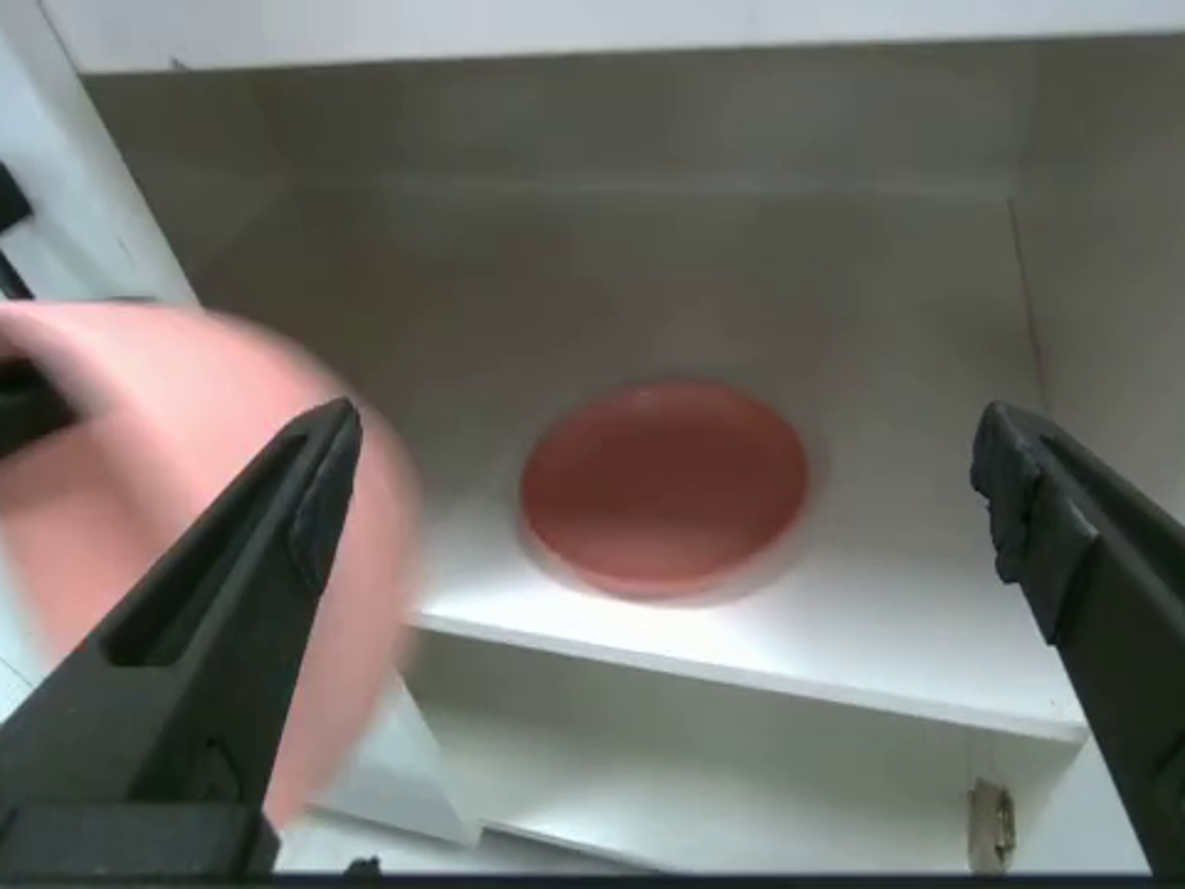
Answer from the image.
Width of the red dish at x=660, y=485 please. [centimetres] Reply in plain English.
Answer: The red dish at x=660, y=485 measures 15.9 centimetres across.
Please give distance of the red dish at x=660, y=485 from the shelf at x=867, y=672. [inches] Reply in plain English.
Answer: From the red dish at x=660, y=485 to the shelf at x=867, y=672 it is 5.7 inches.
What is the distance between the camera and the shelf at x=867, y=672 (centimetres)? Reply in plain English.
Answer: The shelf at x=867, y=672 is at a depth of 36.6 centimetres.
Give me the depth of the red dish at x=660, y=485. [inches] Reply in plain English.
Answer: The red dish at x=660, y=485 sits 17.5 inches from the camera.
